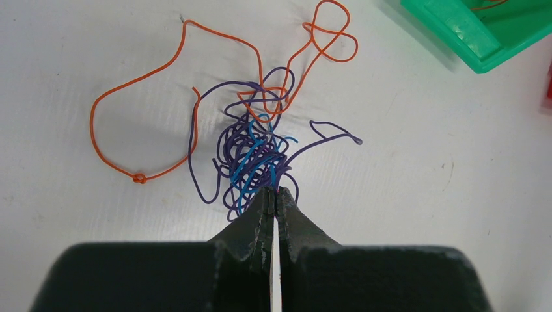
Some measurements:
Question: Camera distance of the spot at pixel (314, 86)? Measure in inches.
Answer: Roughly 9.7 in from the viewpoint.

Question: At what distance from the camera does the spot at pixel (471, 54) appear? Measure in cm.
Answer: It's about 26.3 cm away.

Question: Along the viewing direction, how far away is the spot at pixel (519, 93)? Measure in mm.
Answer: It's roughly 349 mm from the lens.

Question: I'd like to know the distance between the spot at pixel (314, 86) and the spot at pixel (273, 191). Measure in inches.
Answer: Best guess: 5.5 in.

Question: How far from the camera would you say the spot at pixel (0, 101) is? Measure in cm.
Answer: Somewhere near 17.2 cm.

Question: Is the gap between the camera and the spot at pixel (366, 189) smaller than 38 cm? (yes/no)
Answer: yes

